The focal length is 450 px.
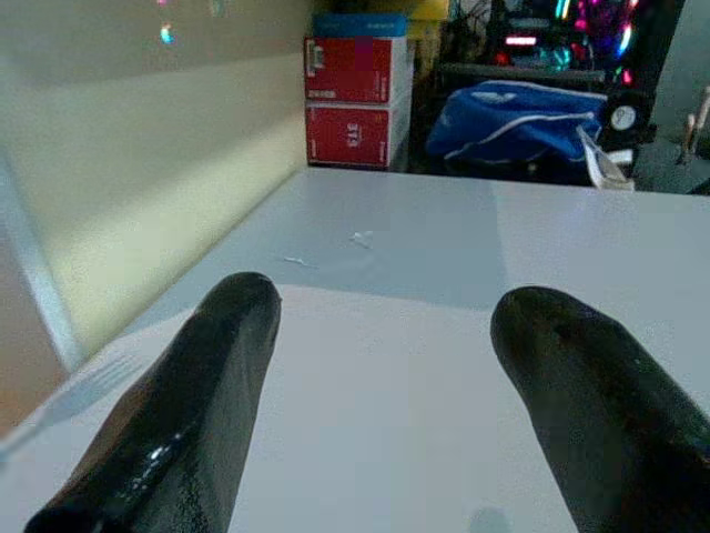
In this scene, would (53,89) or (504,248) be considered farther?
(504,248)

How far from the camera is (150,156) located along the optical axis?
41.0cm

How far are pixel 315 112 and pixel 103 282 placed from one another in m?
0.49

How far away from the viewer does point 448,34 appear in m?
1.16

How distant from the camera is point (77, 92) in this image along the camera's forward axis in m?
0.32

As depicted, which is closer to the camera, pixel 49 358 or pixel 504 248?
pixel 49 358

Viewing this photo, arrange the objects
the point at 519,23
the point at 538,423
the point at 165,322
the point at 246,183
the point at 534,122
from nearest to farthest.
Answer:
the point at 538,423 < the point at 165,322 < the point at 246,183 < the point at 534,122 < the point at 519,23

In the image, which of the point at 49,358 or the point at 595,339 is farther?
the point at 49,358

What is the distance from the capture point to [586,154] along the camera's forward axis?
74.0 centimetres

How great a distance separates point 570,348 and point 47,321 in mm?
361

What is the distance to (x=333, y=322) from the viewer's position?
0.38m

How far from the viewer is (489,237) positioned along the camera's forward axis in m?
0.54

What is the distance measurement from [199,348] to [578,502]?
0.219 feet

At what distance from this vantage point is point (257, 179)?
24.90 inches

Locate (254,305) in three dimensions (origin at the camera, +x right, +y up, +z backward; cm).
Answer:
(-2.0, -0.8, -9.0)

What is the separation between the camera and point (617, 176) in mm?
742

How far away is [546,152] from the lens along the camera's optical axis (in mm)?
751

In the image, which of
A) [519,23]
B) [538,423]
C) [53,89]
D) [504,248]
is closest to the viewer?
[538,423]

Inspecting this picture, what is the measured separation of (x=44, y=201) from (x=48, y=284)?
0.195ft

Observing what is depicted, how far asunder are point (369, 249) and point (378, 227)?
63 mm

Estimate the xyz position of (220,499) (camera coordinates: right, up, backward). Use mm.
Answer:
(-20, -36, -68)

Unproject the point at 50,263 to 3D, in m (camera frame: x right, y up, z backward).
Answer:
(-0.218, 0.000, -0.323)

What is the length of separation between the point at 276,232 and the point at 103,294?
205mm
